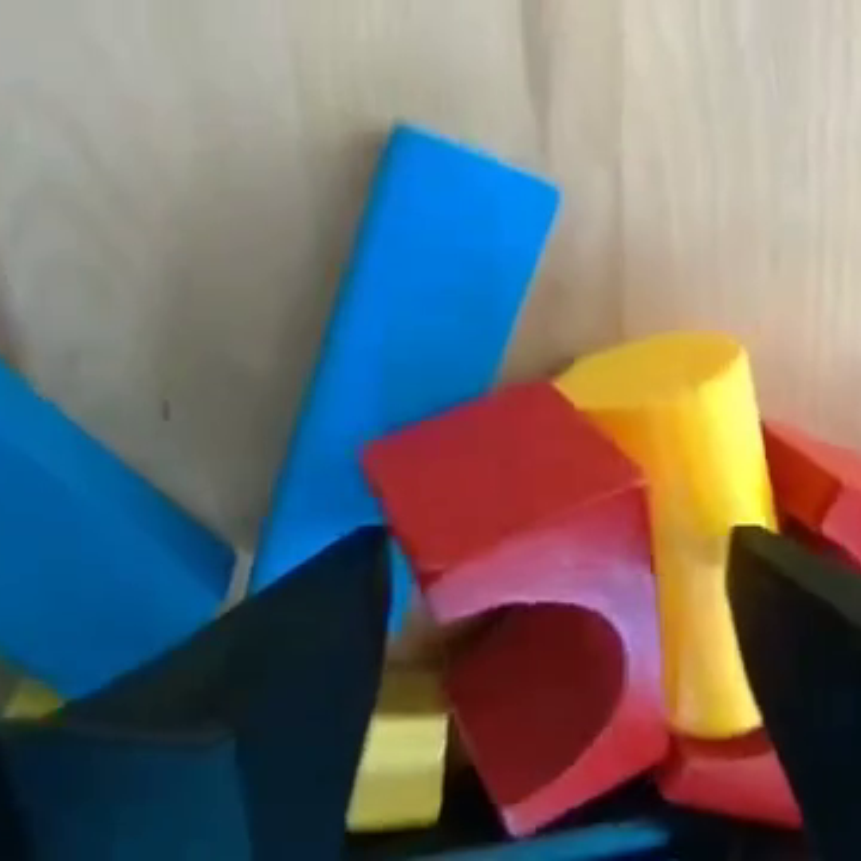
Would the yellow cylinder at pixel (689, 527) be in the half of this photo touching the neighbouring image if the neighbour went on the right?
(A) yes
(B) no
A
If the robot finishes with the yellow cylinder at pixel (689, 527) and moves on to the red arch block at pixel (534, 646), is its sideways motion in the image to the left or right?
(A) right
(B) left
B
